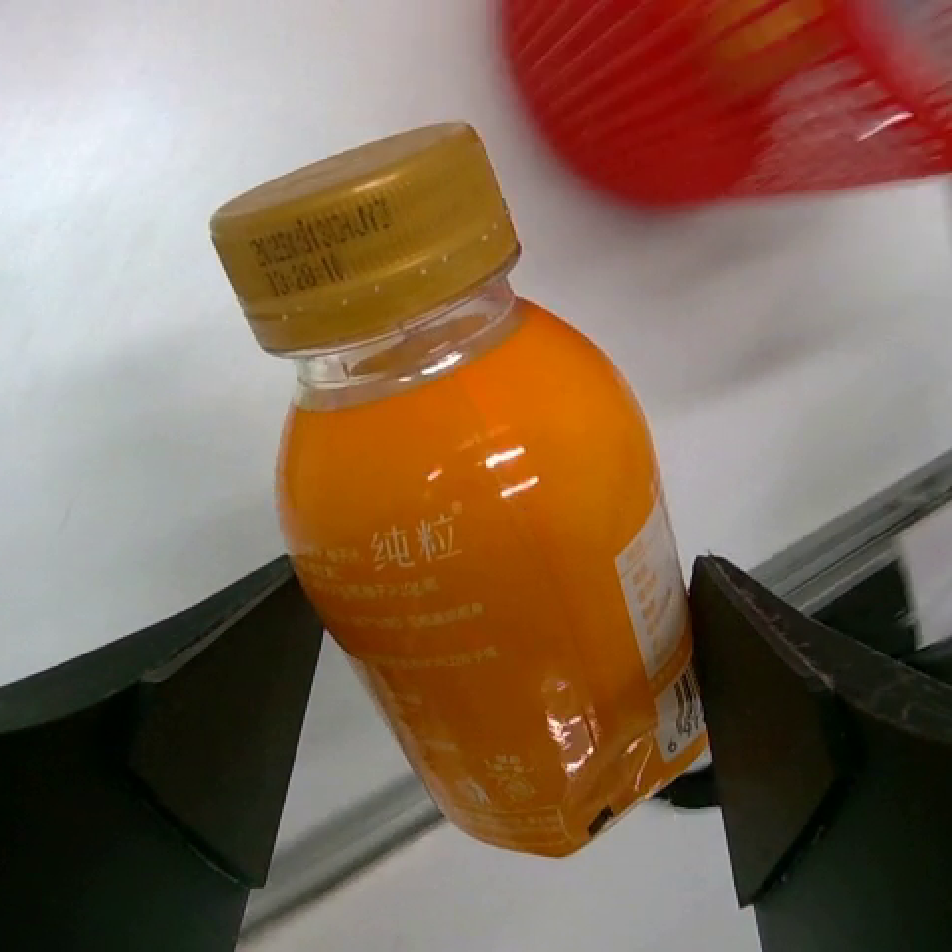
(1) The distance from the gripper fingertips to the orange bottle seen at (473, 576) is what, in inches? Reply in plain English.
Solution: That's about 1.9in.
